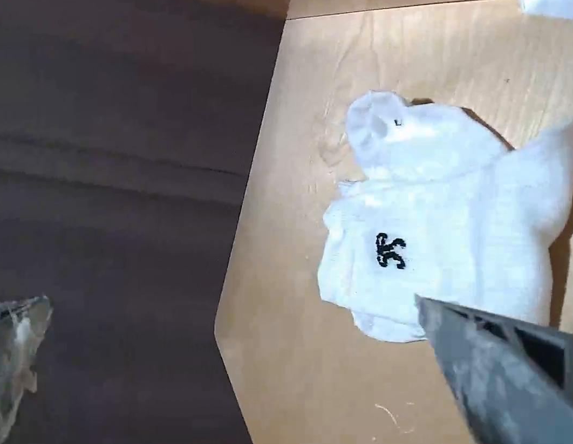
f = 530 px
Prompt: From the camera, how far is point x=36, y=250?
Response: Approximately 39.9 inches.

Prompt: Which is closest to the camera between point x=192, y=299 and point x=517, y=206?
Response: Point x=517, y=206 is the nearer one.

Prompt: How far into the scene is point x=338, y=8, counting from the camera?
Response: Maybe 14.5 inches.

Prompt: What distance is there between point x=192, y=299 and point x=150, y=171?
Response: It's about 11.6 inches.

Prompt: hey which is further back, point x=294, y=441 or point x=398, y=64
Response: Farther: point x=294, y=441

Prompt: Distance of point x=150, y=171 from the lens?
Response: The camera is 40.8 inches from point x=150, y=171.

